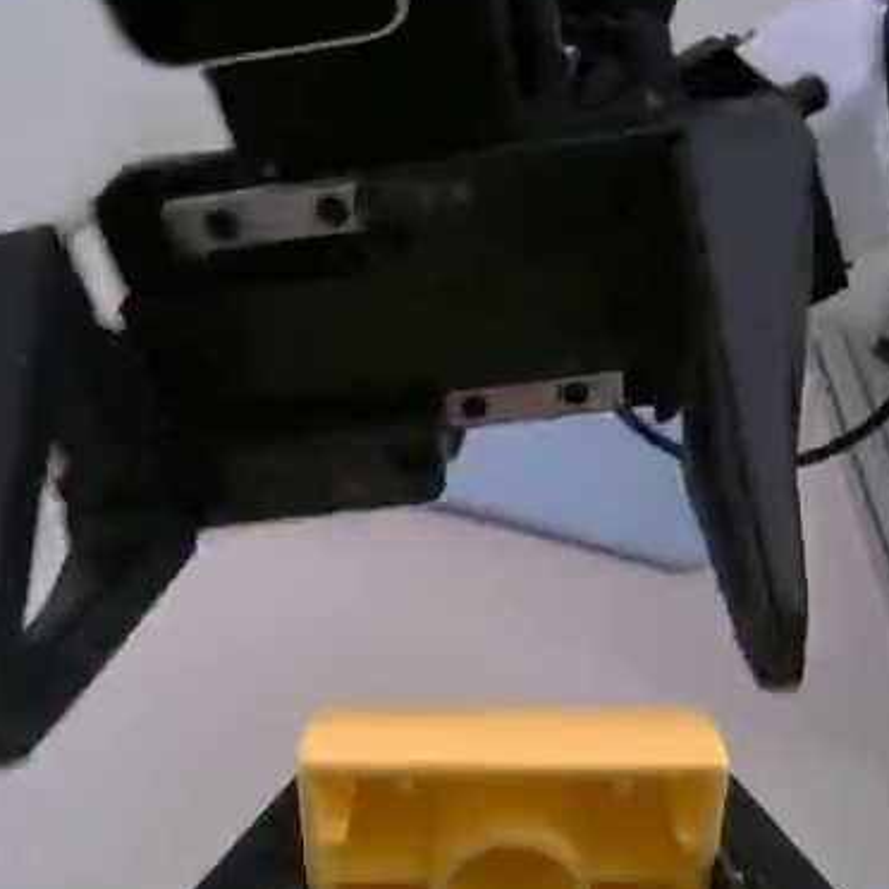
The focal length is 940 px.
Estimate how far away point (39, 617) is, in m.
0.13
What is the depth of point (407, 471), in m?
0.18
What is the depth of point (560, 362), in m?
0.18
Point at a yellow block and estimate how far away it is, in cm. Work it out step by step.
Location: (514, 849)
Edges: (307, 873), (710, 873)
Apparent size = 710 − 307 = 403 px
Actual size ≈ 3.2 cm
Distance = focal length × actual size / apparent size = 940 × 3.2 / 403 = 7.5 cm
